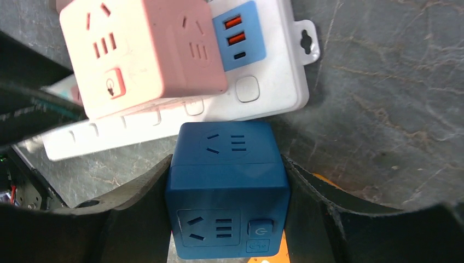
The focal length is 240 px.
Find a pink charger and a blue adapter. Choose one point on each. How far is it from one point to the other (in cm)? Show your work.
Pink charger: at (142, 44), depth: about 9.8 cm
Blue adapter: at (227, 188), depth: about 10.6 cm
Difference in the image plane: about 7.1 cm
Depth difference = 10.6 - 9.8 = 0.8 cm
Total distance = sqrt(difference in the image plane^2 + depth difference^2) = sqrt(7.1^2 + 0.8^2) = 7.1 cm
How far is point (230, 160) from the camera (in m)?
0.120
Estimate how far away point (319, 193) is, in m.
0.086
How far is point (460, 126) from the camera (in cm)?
12.5
